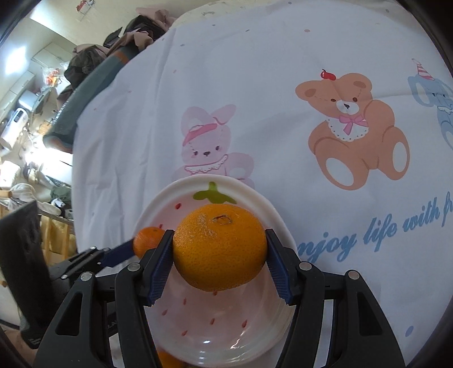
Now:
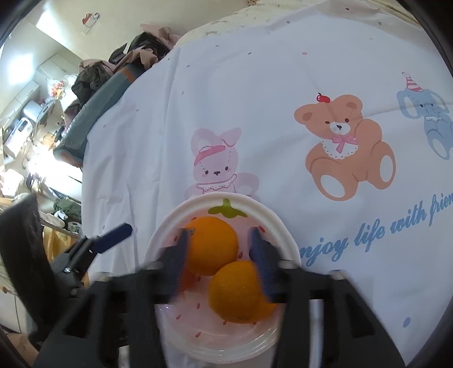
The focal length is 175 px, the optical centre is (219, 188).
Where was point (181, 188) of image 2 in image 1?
[168, 171]
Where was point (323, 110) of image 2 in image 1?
[328, 87]
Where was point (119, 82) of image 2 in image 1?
[112, 65]
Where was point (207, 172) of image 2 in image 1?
[196, 153]
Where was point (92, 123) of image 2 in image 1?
[83, 107]
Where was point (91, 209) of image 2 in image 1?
[81, 195]
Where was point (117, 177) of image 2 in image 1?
[106, 161]
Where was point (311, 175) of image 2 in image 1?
[315, 158]
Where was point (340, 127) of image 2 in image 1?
[347, 107]
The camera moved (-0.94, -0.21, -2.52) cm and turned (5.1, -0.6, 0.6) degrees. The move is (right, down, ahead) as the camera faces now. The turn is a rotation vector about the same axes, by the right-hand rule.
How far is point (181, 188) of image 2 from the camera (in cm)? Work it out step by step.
Same point in image 1: (168, 171)
Lens distortion: small
With the camera's turn undone = (168, 171) rotated by (-5.1, 0.6, -0.6) degrees = (170, 187)
Shift in x = 170 - 181 = -11 px
Pixels from centre = 170 - 219 = -49 px
Depth = (focal length * move right - pixels from centre * move ahead) / shift = (175 * (-0.94) - (-49) * (-2.52)) / (-11) = (-164.5 - 123.48) / (-11) = -287.98 / (-11) = 26.2 cm
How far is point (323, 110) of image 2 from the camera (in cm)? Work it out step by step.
Same point in image 1: (328, 87)
Lens distortion: too large to triangulate
Depth: about 17.1 cm
